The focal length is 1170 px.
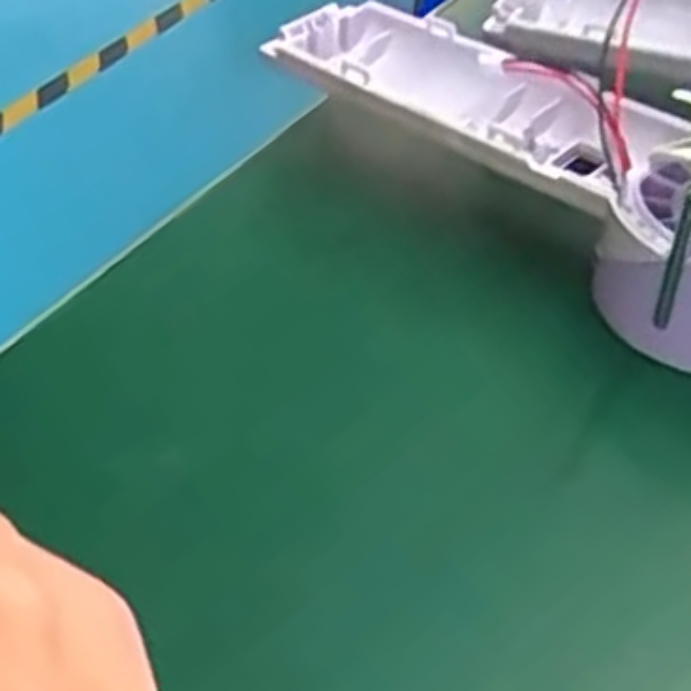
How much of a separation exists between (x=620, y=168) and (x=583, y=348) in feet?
0.152

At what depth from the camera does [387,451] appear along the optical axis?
358mm

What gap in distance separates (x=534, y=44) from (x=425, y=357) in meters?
0.098

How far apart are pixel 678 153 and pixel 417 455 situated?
12.1 cm

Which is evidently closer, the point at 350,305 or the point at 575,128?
the point at 575,128

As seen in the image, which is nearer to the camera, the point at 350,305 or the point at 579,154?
the point at 579,154

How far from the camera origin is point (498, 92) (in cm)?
32.7

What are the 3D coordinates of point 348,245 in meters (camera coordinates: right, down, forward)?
(0.001, -0.030, 0.357)

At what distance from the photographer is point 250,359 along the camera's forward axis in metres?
0.389

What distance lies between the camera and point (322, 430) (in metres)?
0.375

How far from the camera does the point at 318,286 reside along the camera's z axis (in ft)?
1.207

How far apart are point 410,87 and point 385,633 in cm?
17.4

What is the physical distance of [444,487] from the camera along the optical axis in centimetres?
34.4

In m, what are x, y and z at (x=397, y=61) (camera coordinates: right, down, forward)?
(0.016, -0.086, 0.359)

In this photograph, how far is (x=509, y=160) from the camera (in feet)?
1.002

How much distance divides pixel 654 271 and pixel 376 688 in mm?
185

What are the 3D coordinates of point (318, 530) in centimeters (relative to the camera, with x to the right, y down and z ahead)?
(-0.9, 6.1, 38.1)

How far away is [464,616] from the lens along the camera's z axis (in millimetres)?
359

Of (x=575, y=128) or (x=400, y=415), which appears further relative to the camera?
(x=400, y=415)

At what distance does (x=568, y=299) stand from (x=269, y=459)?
131 mm

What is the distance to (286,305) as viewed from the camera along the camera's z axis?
0.379 metres
